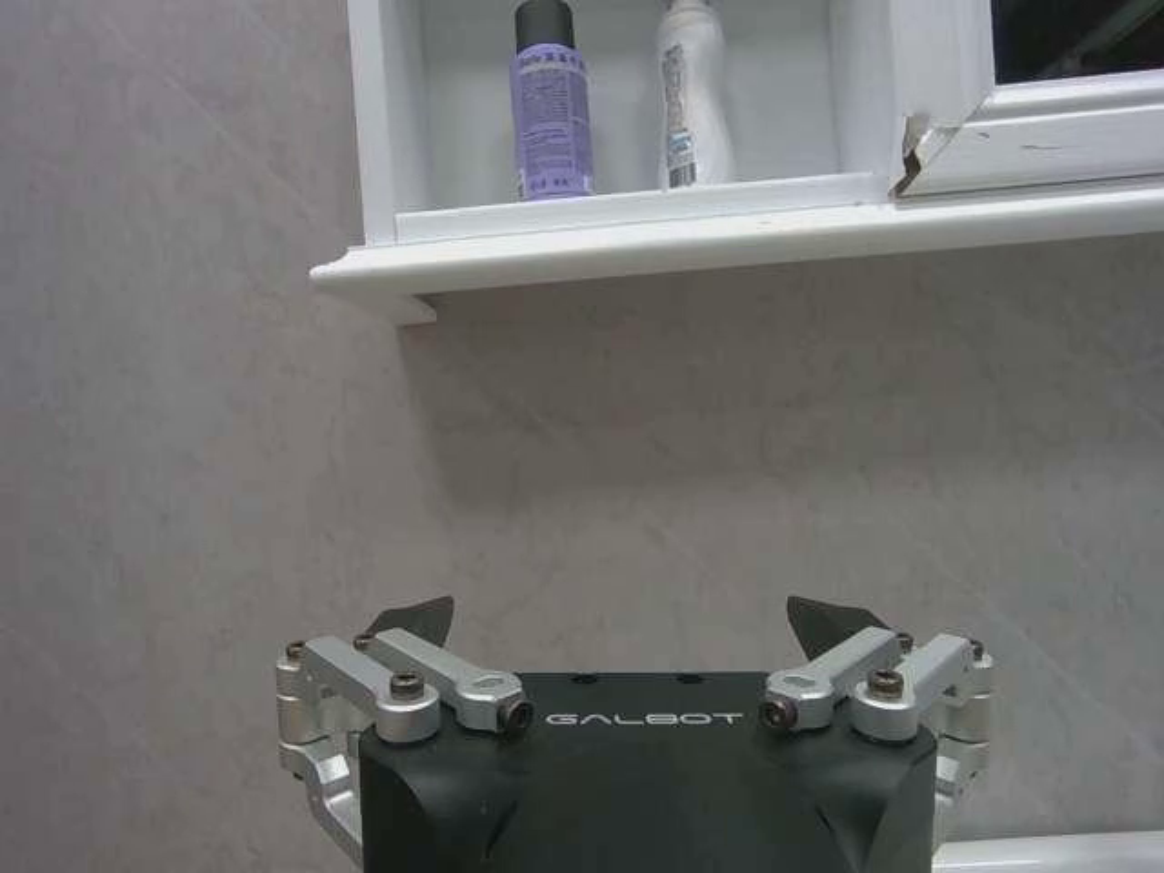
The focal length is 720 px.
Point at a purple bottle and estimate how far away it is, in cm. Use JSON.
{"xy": [548, 77], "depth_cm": 39.8}
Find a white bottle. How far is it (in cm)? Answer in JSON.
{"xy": [697, 140], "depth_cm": 42.0}
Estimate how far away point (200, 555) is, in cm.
50.0
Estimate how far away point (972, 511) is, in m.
0.47
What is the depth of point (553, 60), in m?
0.40
